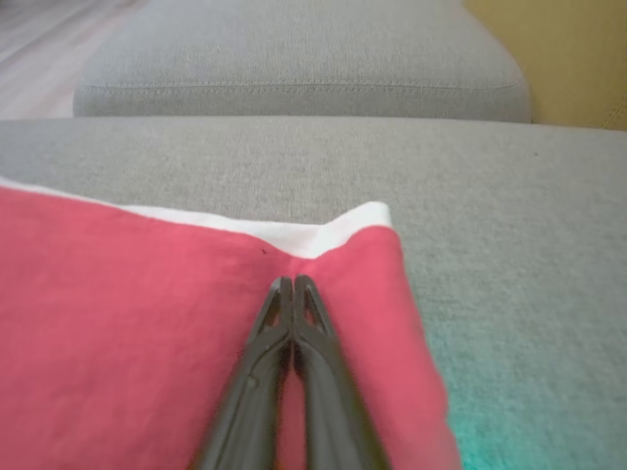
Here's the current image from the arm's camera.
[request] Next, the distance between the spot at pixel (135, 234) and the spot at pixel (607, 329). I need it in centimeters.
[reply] Around 17.0 cm.
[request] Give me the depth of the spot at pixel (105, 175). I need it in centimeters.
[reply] Looks like 15.9 cm.
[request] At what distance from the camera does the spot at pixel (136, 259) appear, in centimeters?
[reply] 10.7 cm.
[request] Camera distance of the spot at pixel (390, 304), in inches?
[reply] Estimated at 3.6 in.
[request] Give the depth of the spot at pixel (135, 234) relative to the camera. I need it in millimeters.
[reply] It's 117 mm away.
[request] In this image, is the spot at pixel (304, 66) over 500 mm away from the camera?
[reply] No
